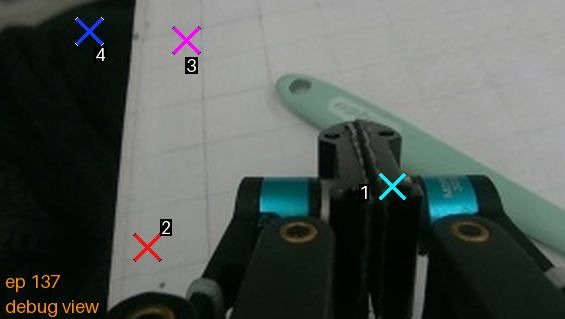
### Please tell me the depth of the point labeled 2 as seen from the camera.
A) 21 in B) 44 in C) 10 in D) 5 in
D

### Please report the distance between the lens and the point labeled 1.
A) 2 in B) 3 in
B

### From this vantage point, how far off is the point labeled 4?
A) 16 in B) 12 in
B

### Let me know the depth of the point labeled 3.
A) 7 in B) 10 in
A

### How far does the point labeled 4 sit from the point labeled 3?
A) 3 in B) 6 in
B

